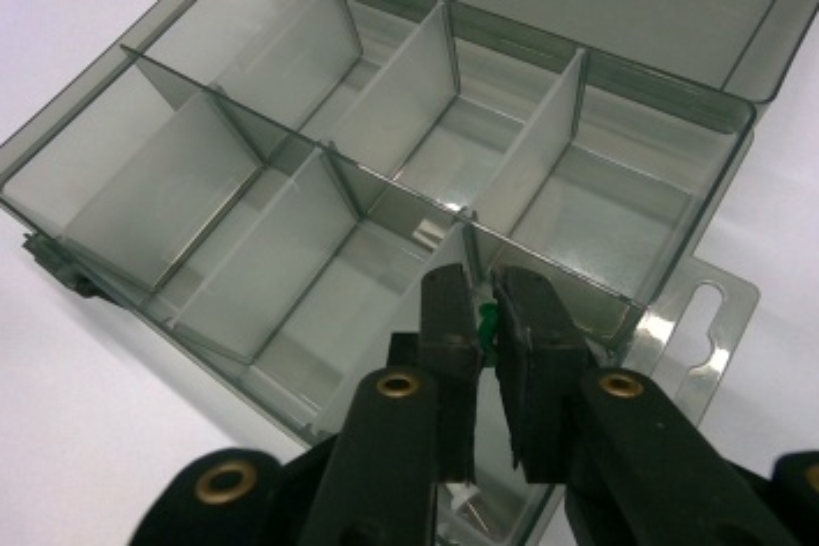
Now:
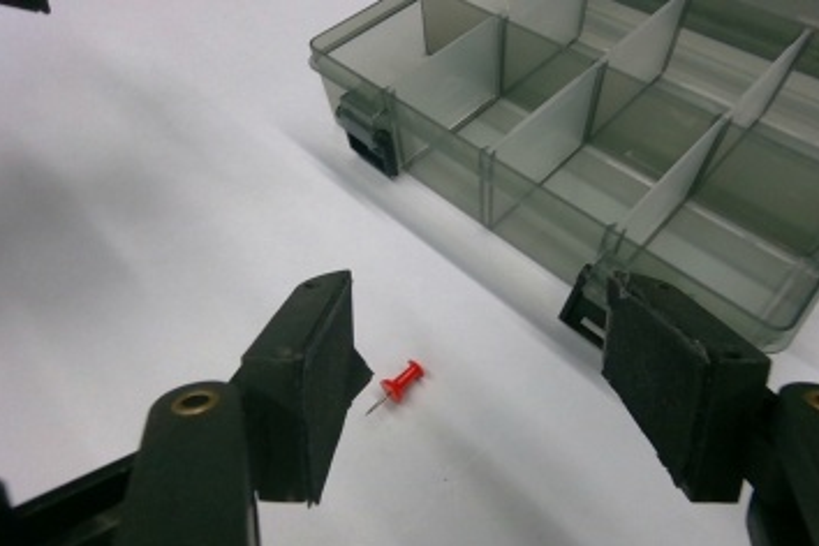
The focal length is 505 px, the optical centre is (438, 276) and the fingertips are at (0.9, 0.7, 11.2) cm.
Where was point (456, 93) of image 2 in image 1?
[187, 194]
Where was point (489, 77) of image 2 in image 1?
[238, 150]
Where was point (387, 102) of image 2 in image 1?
[66, 251]
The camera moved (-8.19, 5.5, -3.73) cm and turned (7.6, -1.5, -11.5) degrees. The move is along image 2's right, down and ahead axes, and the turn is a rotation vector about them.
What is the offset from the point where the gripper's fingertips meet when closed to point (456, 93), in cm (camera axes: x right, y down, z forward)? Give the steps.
In image 1: (187, 194)
Lens distortion: small
With the camera's turn undone = (187, 194) rotated by (-7.6, 1.5, 11.5) degrees = (222, 216)
Parallax in x = 222 - 456 = -234 px
Pixels from centre = 222 - 438 = -216 px
Depth = (focal length * move right - pixels from centre * move ahead) / parallax = (505 * (-8.19) - (-216) * (-3.73)) / (-234) = (-4135.95 - 805.68) / (-234) = -4941.63 / (-234) = 21.1 cm
Right of the camera = (x - centre x) * depth / focal length = (456 - 438) * 21.1 / 505 = 0.8 cm
Down from the camera = (y - centre y) * depth / focal length = (93 - 276) * 21.1 / 505 = -7.6 cm
Offset = (right, down, depth) - fingertips = (0.8, -7.6, 21.1) - (0.9, 0.7, 11.2) = (-0.1, -8.3, 9.9) cm
Is that point where the fingertips would close? no
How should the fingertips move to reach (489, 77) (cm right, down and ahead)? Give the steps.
In image 1: (238, 150)
Lens distortion: small
With the camera's turn undone = (238, 150) rotated by (-7.6, 1.5, 11.5) degrees = (280, 185)
Parallax in x = 280 - 489 = -209 px
Pixels from centre = 280 - 438 = -158 px
Depth = (focal length * move right - pixels from centre * move ahead) / parallax = (505 * (-8.19) - (-158) * (-3.73)) / (-209) = (-4135.95 - 589.34) / (-209) = -4725.29 / (-209) = 22.6 cm
Right of the camera = (x - centre x) * depth / focal length = (489 - 438) * 22.6 / 505 = 2.3 cm
Down from the camera = (y - centre y) * depth / focal length = (77 - 276) * 22.6 / 505 = -8.9 cm
Offset = (right, down, depth) - fingertips = (2.3, -8.9, 22.6) - (0.9, 0.7, 11.2) = (1.4, -9.6, 11.4) cm
Is that point where the fingertips would close? no
